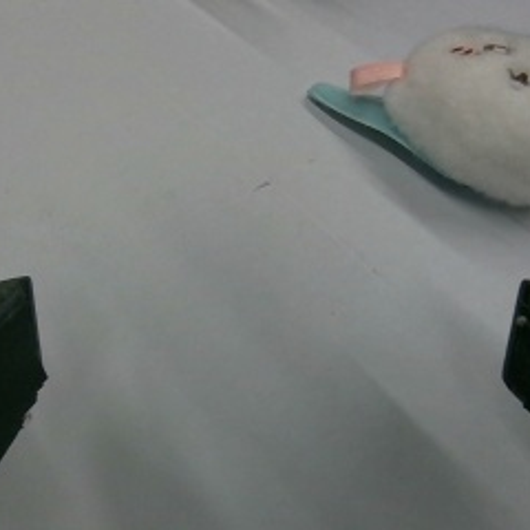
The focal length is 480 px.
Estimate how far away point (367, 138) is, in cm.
15.9
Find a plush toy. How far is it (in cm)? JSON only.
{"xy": [504, 109], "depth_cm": 12.2}
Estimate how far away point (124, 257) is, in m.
0.133
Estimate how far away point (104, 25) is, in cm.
18.3
